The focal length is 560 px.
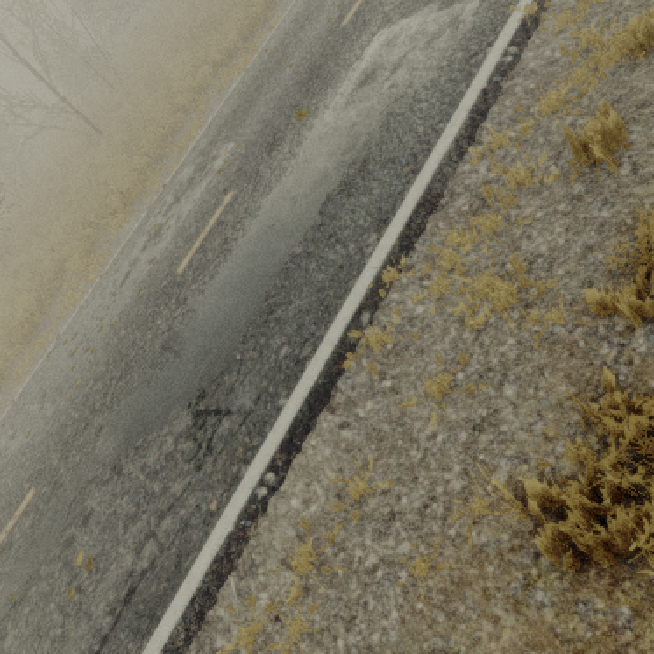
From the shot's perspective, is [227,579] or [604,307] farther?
[227,579]

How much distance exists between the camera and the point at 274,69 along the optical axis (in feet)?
34.4

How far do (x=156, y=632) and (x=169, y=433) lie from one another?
1.94m

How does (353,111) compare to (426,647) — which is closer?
(426,647)

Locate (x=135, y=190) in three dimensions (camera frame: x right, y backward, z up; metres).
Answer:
(-4.52, -12.77, 3.21)

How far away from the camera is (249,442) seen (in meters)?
5.05

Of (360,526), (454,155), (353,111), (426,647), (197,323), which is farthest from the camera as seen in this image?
(353,111)

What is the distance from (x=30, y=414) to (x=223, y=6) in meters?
14.9

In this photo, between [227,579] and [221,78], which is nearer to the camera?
[227,579]

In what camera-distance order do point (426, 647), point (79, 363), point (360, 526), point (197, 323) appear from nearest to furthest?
point (426, 647) → point (360, 526) → point (197, 323) → point (79, 363)

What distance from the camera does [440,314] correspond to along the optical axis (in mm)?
4726

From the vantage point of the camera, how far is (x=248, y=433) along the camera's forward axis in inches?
202

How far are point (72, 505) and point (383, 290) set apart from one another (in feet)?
14.1

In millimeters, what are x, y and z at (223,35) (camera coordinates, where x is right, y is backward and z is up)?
(-2744, -14352, 7580)

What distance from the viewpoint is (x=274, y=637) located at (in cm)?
398

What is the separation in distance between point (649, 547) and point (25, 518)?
22.3 feet

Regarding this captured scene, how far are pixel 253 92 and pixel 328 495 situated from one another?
861 centimetres

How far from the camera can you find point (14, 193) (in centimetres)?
2568

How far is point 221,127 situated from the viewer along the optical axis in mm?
10717

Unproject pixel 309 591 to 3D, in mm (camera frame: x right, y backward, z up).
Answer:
(-143, -4018, -1886)

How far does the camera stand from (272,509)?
4.61 m

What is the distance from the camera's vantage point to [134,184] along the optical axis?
1269 centimetres

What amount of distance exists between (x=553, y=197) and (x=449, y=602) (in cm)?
315
